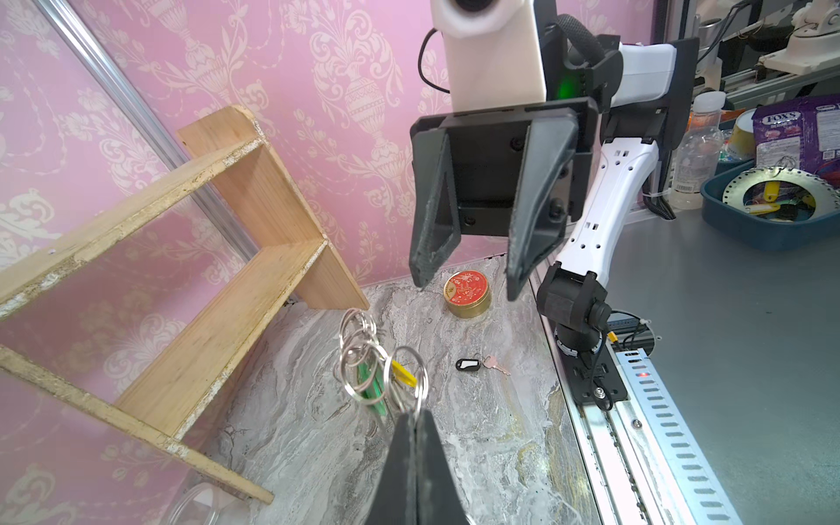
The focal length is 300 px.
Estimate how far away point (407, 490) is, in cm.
6.4
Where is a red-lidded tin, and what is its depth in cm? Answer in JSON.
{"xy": [468, 287], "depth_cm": 63.0}
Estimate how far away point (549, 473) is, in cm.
38.6
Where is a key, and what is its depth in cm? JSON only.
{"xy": [491, 362], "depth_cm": 52.7}
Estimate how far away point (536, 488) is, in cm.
38.0
